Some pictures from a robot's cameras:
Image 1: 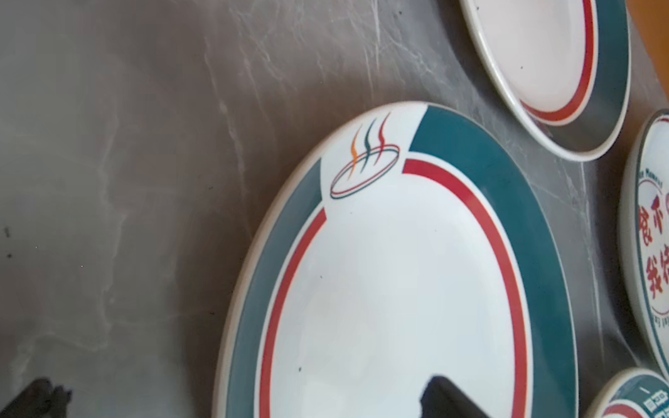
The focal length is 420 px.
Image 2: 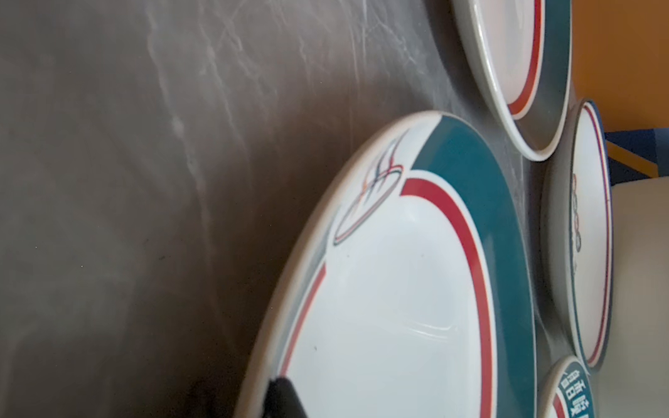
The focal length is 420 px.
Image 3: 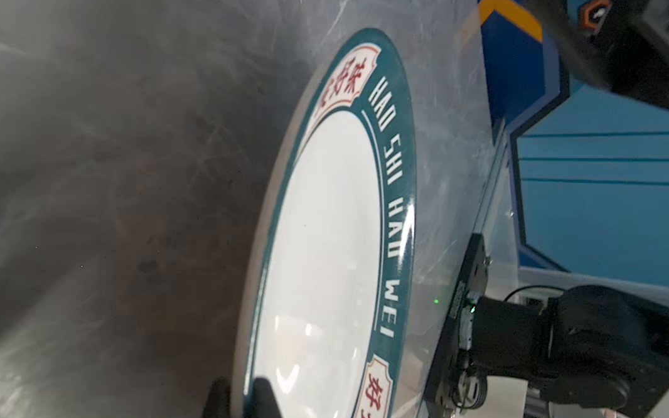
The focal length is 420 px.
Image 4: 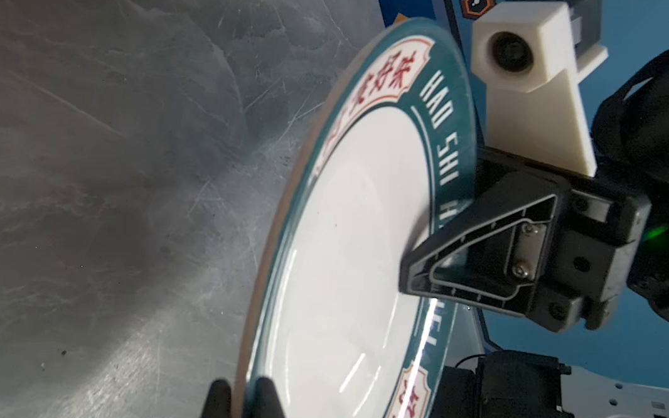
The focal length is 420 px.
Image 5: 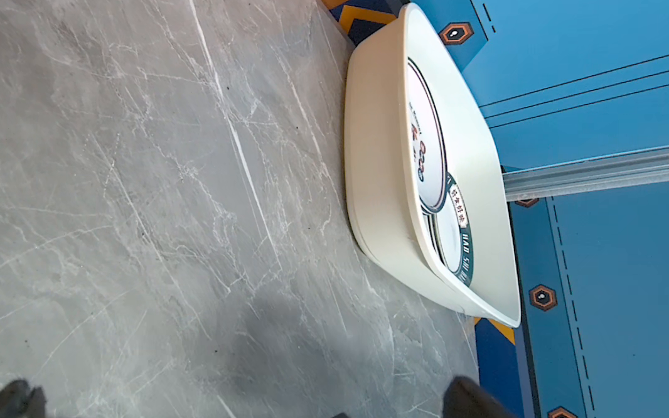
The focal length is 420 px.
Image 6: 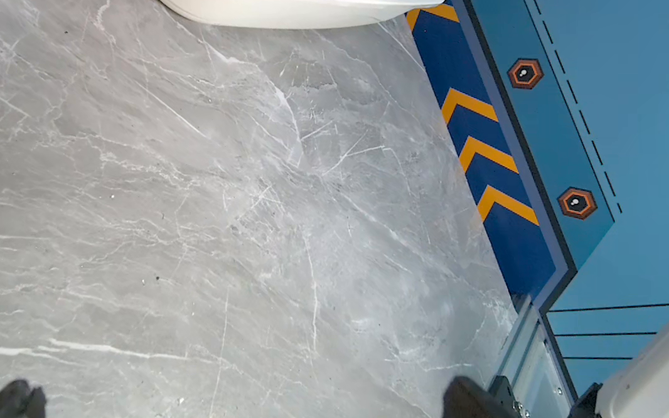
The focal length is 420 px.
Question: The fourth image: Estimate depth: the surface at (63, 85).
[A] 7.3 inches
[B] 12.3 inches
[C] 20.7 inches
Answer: [A] 7.3 inches

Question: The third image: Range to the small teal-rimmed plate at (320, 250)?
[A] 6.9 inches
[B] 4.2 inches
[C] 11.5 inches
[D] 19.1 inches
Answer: [A] 6.9 inches

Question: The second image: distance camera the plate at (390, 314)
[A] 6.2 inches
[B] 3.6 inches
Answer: [A] 6.2 inches

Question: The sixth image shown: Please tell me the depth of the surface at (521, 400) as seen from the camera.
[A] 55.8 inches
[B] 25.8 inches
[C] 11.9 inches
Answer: [B] 25.8 inches

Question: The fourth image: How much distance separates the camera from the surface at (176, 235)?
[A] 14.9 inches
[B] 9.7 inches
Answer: [B] 9.7 inches

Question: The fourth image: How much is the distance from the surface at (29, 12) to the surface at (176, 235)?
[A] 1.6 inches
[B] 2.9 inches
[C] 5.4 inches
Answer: [C] 5.4 inches

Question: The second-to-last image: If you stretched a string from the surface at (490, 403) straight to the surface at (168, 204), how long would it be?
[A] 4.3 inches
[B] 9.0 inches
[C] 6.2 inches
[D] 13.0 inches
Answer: [B] 9.0 inches

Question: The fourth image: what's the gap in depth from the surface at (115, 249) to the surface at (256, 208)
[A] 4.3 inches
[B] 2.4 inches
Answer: [A] 4.3 inches

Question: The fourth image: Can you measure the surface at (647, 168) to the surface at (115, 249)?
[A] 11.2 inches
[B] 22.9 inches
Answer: [A] 11.2 inches

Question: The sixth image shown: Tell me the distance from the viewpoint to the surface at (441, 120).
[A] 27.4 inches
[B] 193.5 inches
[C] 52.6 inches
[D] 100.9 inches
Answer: [A] 27.4 inches

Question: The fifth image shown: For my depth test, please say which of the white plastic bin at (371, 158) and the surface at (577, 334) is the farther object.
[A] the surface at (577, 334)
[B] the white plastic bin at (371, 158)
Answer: [A] the surface at (577, 334)

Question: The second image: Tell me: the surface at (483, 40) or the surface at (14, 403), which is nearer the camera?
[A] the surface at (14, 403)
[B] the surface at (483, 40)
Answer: [A] the surface at (14, 403)

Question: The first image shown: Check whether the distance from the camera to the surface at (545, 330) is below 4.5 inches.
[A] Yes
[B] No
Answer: [B] No

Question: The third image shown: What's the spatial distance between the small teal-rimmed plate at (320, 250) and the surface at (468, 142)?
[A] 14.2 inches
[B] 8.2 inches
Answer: [A] 14.2 inches

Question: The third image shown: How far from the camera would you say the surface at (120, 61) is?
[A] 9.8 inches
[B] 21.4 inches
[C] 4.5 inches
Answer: [C] 4.5 inches

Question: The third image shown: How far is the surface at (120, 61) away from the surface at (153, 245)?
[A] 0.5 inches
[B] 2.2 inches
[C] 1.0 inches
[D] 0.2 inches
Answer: [B] 2.2 inches

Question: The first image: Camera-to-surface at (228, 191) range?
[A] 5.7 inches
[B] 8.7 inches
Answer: [A] 5.7 inches

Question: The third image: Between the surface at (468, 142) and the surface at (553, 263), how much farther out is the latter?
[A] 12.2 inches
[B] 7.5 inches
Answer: [A] 12.2 inches

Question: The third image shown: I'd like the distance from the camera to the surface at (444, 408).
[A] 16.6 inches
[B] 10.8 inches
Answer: [A] 16.6 inches

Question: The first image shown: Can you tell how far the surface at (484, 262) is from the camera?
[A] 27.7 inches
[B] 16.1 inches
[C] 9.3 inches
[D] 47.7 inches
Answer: [C] 9.3 inches

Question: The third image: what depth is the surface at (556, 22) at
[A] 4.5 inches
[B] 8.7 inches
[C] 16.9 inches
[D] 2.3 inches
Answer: [B] 8.7 inches

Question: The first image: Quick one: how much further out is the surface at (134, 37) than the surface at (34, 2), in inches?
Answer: 0.8 inches

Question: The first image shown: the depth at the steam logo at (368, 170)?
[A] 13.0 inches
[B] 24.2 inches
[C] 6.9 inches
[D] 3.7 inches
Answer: [C] 6.9 inches

